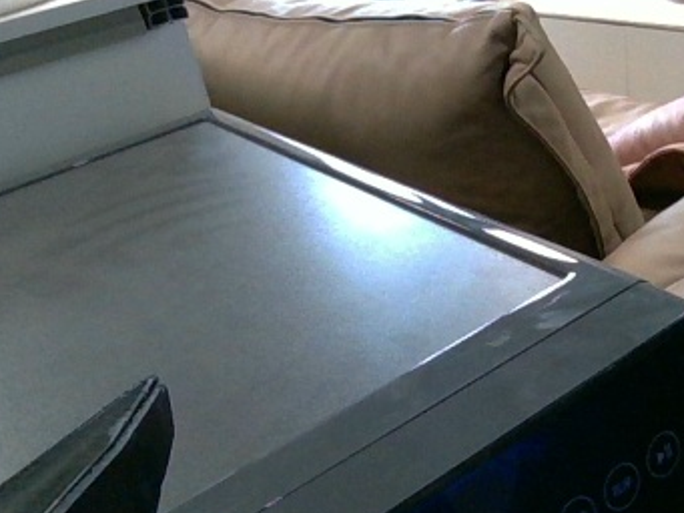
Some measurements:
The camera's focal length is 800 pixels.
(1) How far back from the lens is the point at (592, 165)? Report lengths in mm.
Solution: 716 mm, roughly.
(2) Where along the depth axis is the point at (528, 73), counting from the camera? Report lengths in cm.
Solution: 64.3 cm or so.
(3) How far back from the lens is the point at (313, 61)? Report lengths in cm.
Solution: It's roughly 81.9 cm from the lens.
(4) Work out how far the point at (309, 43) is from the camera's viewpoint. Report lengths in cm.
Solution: I'd say 83.8 cm.
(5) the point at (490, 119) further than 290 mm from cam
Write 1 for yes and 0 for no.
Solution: 1
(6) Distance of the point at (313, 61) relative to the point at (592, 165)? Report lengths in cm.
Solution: roughly 29.9 cm
